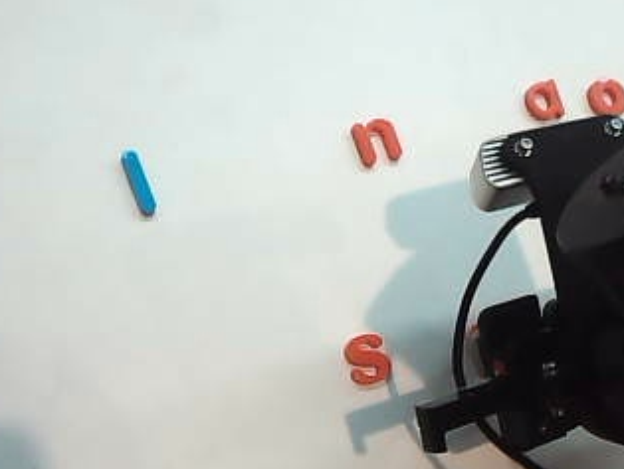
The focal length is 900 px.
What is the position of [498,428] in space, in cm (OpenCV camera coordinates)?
(7.8, 8.2, 37.6)

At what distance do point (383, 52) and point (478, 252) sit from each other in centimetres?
12.2

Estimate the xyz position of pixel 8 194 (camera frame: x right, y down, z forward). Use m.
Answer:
(-0.133, -0.018, 0.422)

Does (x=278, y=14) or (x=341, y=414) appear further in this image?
(x=278, y=14)

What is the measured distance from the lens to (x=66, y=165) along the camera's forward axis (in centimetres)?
43.2

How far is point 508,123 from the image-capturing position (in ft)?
1.614

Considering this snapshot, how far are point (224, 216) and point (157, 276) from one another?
0.042m

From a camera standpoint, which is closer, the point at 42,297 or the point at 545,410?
the point at 545,410

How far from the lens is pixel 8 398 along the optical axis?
1.300 feet

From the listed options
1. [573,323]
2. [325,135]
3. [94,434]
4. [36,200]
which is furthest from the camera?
[325,135]

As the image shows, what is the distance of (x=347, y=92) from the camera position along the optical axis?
476mm

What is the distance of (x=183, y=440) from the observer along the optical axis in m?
0.405

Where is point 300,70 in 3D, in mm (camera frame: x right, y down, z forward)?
(-6, -86, 474)

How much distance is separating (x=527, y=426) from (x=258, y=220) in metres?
0.168

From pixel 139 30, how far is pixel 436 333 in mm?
211

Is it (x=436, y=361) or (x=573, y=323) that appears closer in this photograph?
(x=573, y=323)

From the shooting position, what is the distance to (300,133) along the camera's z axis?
0.463 meters

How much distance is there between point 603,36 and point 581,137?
0.204 metres

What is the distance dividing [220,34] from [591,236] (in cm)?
27.7

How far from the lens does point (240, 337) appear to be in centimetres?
42.4

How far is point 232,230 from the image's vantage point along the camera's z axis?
17.29 inches

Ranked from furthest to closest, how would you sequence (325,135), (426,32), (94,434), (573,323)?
1. (426,32)
2. (325,135)
3. (94,434)
4. (573,323)

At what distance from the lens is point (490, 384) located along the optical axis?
0.337 metres
